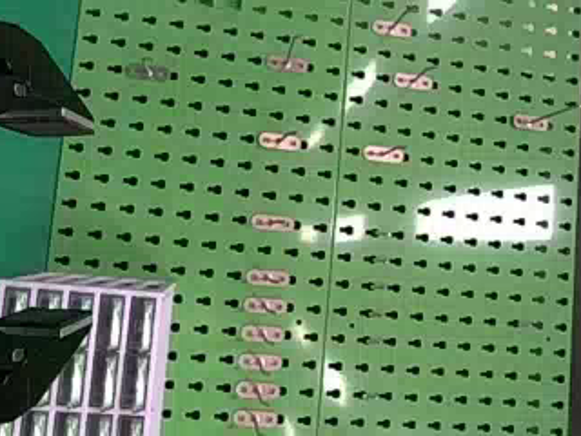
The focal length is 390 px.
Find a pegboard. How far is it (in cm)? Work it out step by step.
Pixel: (423, 246)
Endpoints: (55, 215), (574, 218)
Span in the image = √((574 - 55)² + (218 - 215)²) = 519 px
Physical span ≈ 98.9 cm
Distance = focal length × physical span / span in the image = 390 × 98.9 / 519 = 74.3 cm
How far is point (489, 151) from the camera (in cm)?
76.5
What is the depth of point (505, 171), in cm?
76.6
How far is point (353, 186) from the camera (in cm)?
73.3
